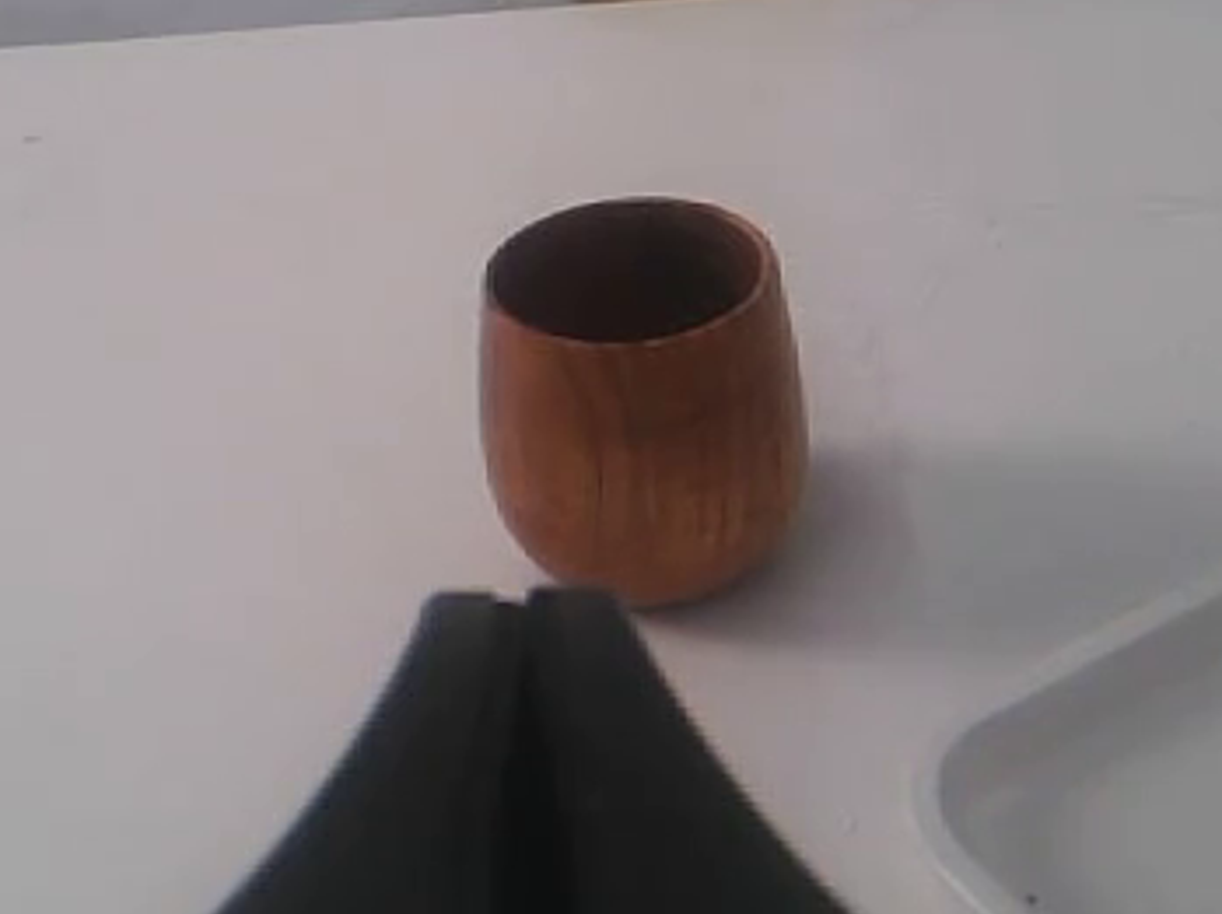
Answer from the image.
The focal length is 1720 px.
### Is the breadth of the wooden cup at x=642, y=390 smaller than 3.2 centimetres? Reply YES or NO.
NO

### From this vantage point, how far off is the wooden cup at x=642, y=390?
14.1 inches

